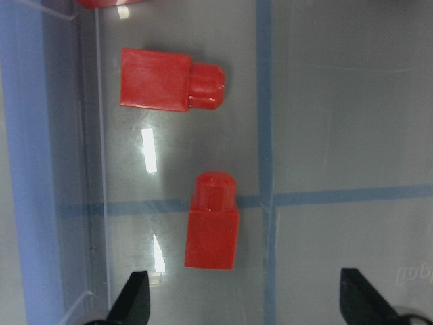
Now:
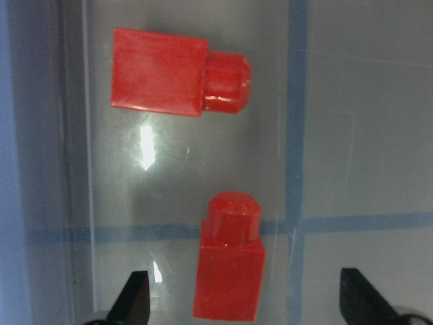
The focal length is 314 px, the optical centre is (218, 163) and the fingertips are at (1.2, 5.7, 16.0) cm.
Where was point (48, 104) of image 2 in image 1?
[70, 105]
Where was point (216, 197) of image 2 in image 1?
[201, 175]
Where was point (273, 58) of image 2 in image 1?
[244, 66]
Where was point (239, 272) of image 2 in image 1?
[219, 230]
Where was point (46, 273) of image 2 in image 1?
[70, 238]
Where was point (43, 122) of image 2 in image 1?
[67, 119]
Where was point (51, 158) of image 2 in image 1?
[73, 147]
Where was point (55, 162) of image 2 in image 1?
[76, 151]
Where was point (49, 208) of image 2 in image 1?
[72, 187]
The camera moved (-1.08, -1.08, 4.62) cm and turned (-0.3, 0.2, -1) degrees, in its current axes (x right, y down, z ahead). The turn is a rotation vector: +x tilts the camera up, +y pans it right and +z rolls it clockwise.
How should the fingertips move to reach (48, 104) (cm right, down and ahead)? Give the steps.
Same point in image 1: (70, 105)
Lens distortion: small
Corrected for the turn = (70, 105) rotated by (0.3, -0.2, 1) degrees = (70, 101)
Shift in x = 70 - 48 = 22 px
Pixels from centre = 70 - 218 = -148 px
Depth = (focal length * move right - pixels from centre * move ahead) / shift = (314 * (-1.08) - (-148) * 4.62) / 22 = (-339.12 - (-683.76)) / 22 = 344.64 / 22 = 15.7 cm
Right of the camera = (x - centre x) * depth / focal length = (48 - 218) * 15.7 / 314 = -8.5 cm
Down from the camera = (y - centre y) * depth / focal length = (104 - 163) * 15.7 / 314 = -2.9 cm
From the fingertips = (right, down, depth) - fingertips = (-8.5, -2.9, 15.7) - (1.2, 5.7, 16.0) = (-9.7, -8.6, -0.3) cm
If I closed now, would that point be between the fingertips? no
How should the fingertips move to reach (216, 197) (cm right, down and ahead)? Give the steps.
Same point in image 1: (201, 175)
Lens distortion: small
Corrected for the turn = (201, 175) rotated by (0.3, -0.2, 1) degrees = (200, 173)
Shift in y = 173 - 197 = -24 px
Pixels from centre = 173 - 163 = 10 px
Depth = (focal length * move down - pixels from centre * move ahead) / shift = (314 * (-1.08) - 10 * 4.62) / (-24) = (-339.12 - 46.2) / (-24) = -385.32 / (-24) = 16.1 cm
Right of the camera = (x - centre x) * depth / focal length = (216 - 218) * 16.1 / 314 = -0.1 cm
Down from the camera = (y - centre y) * depth / focal length = (197 - 163) * 16.1 / 314 = 1.7 cm
From the fingertips = (right, down, depth) - fingertips = (-0.1, 1.7, 16.1) - (1.2, 5.7, 16.0) = (-1.3, -4.0, 0.1) cm
If I closed now, would that point be between the fingertips? no
